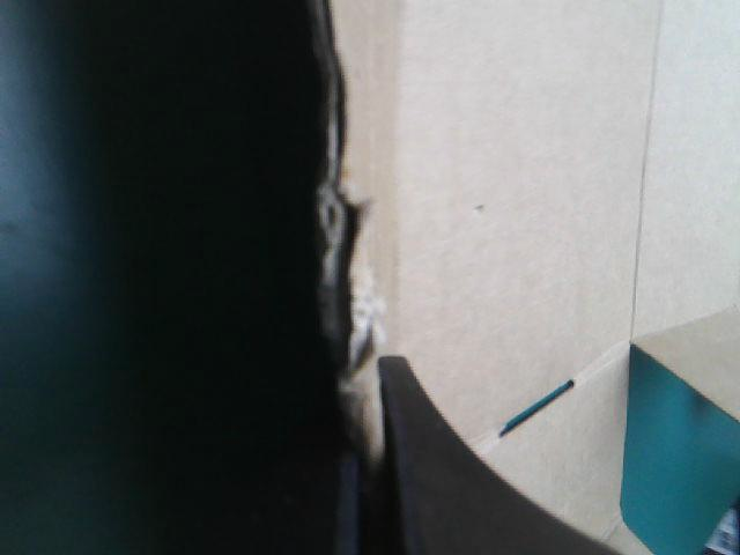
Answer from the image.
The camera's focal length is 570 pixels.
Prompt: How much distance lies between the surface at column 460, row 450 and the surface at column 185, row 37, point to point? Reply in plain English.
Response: The surface at column 185, row 37 lies at a distance from the surface at column 460, row 450 of about 0.094 metres.

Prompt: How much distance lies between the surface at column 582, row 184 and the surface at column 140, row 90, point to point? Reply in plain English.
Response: The surface at column 140, row 90 lies at a distance from the surface at column 582, row 184 of about 0.191 metres.

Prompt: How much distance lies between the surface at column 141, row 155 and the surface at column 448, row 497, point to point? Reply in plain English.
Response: The surface at column 448, row 497 lies at a distance from the surface at column 141, row 155 of about 0.086 metres.

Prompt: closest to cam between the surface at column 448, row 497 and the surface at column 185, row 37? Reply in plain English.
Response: Checking the surface at column 448, row 497 against the surface at column 185, row 37, the one with less depth is the surface at column 448, row 497.

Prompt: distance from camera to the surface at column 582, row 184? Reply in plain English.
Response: From the viewpoint of this photo, the surface at column 582, row 184 is 0.246 metres away.

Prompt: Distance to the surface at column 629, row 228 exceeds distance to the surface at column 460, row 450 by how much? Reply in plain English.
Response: Relative to the surface at column 460, row 450, the surface at column 629, row 228 is further back by 0.206 metres.

